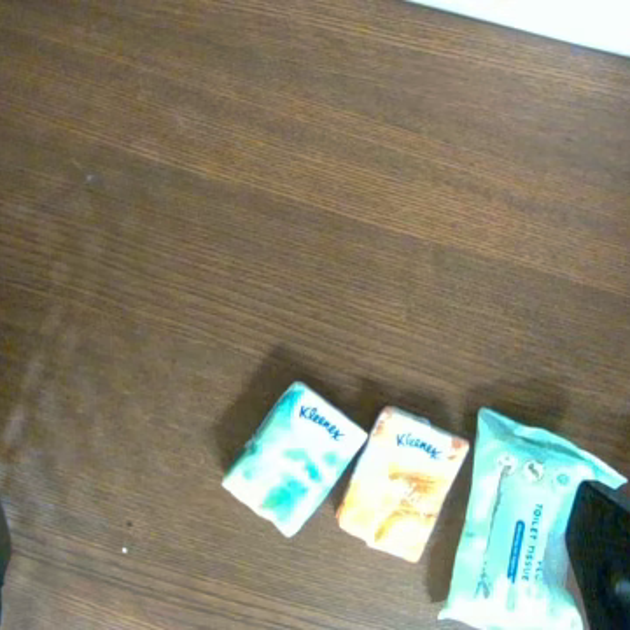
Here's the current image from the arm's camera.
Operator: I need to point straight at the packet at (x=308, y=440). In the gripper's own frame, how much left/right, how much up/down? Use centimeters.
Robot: 0.9 right / 13.6 down
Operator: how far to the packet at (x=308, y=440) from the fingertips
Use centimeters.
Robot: 23.5
